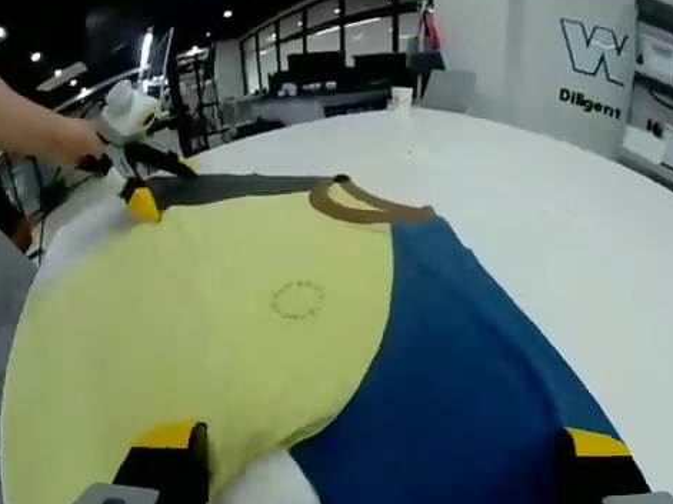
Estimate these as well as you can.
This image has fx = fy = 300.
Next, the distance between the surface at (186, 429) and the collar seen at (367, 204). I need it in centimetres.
approximately 24.2 centimetres

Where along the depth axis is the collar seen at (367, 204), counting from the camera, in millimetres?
approximately 287 millimetres

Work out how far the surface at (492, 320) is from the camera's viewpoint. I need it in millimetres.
approximately 152 millimetres

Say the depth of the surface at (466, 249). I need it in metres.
approximately 0.215 metres

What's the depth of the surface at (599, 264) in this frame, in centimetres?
approximately 18.7 centimetres

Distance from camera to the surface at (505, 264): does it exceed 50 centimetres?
no

